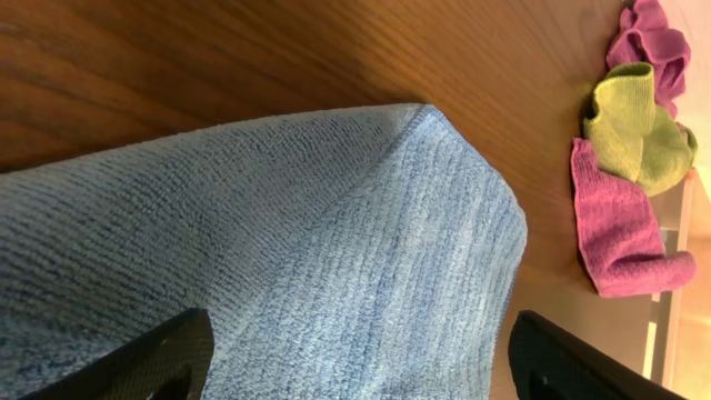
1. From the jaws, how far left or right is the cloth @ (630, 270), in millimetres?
right by 284
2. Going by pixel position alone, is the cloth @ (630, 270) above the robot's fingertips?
yes
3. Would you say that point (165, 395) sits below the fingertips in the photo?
yes
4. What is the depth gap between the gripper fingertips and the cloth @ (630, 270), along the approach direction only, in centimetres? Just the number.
23.3
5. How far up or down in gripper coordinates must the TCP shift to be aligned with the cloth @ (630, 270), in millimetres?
down by 157
